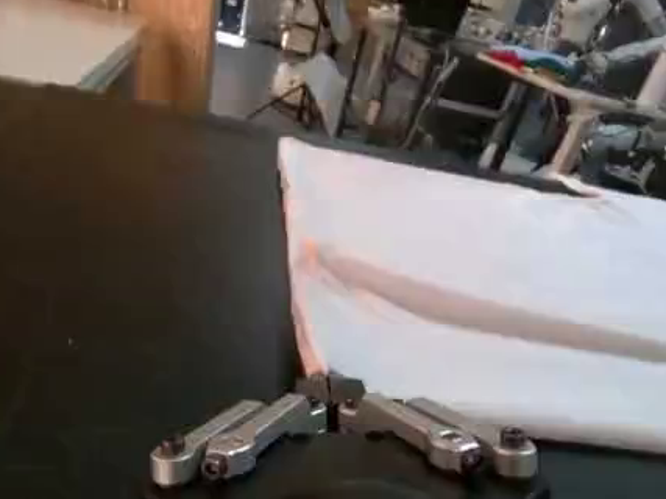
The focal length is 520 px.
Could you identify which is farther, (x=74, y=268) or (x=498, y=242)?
(x=498, y=242)

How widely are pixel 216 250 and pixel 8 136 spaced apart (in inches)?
8.35

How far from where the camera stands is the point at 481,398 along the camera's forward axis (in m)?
0.25

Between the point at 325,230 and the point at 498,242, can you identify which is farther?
the point at 498,242

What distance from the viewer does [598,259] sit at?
17.90 inches

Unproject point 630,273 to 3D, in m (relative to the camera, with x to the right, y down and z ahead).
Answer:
(0.249, 0.021, 0.445)

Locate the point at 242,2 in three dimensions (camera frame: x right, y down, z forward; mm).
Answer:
(-1076, -2920, 6087)

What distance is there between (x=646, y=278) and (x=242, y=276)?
34.7 cm

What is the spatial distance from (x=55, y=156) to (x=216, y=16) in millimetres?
633

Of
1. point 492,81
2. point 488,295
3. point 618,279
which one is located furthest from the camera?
point 492,81

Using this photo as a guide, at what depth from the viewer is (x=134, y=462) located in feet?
0.60

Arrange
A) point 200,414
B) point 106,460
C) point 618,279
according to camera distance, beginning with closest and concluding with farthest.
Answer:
point 106,460, point 200,414, point 618,279

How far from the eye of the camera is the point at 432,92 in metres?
2.26

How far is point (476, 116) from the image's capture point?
4064 mm

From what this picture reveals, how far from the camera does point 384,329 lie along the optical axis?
278mm

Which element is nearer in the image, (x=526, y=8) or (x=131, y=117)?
(x=131, y=117)

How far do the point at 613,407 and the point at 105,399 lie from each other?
24.9 centimetres

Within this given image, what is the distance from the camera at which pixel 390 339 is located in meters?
0.27

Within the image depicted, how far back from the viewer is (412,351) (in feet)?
0.88

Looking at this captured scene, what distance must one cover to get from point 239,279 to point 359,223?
0.405ft

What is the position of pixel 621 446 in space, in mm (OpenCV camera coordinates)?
(140, 96, 255)

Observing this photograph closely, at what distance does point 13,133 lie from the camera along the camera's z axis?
15.66 inches

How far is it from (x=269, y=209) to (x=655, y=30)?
9.974 feet
